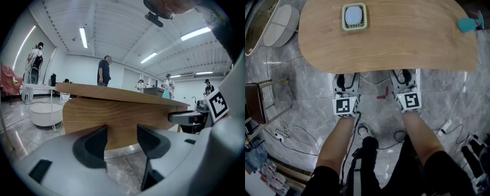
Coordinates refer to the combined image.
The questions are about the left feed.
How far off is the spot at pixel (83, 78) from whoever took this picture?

9.3 ft

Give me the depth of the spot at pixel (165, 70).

11.7 ft

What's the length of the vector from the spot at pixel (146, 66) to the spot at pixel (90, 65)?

12.2 ft

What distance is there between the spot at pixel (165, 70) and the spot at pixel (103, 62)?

14.9 ft

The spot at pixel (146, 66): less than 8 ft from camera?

Nope

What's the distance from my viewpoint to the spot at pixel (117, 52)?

8.8 ft

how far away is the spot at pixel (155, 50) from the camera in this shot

6.7 ft

